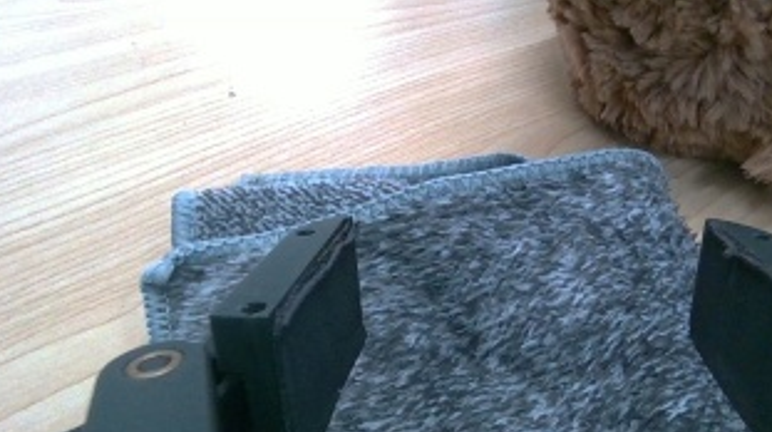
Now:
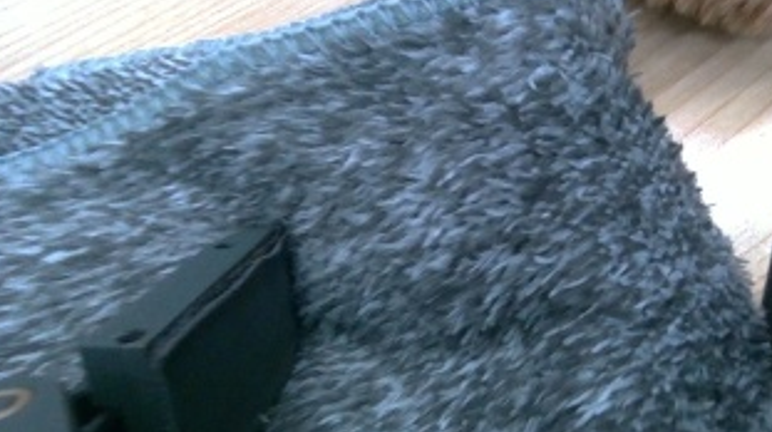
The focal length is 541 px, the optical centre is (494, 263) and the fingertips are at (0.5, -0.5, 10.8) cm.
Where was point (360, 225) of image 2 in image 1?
[524, 291]
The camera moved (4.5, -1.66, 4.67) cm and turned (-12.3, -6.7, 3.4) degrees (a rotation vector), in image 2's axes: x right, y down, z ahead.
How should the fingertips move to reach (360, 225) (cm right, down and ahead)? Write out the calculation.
Match in image 1: (524, 291)
Lens distortion: small
Corrected for the turn = (524, 291) rotated by (12.3, 6.7, -3.4) degrees = (587, 170)
Parallax in x = 587 - 360 = 227 px
Pixels from centre = 587 - 494 = 93 px
Depth = (focal length * move right - pixels from centre * move ahead) / parallax = (541 * 4.5 - 93 * 4.67) / 227 = (2434.5 - 434.31) / 227 = 2000.19 / 227 = 8.8 cm
Right of the camera = (x - centre x) * depth / focal length = (360 - 494) * 8.8 / 541 = -2.2 cm
Down from the camera = (y - centre y) * depth / focal length = (225 - 263) * 8.8 / 541 = -0.6 cm
Offset = (right, down, depth) - fingertips = (-2.2, -0.6, 8.8) - (0.5, -0.5, 10.8) = (-2.7, -0.1, -2.0) cm
Between the fingers? maybe
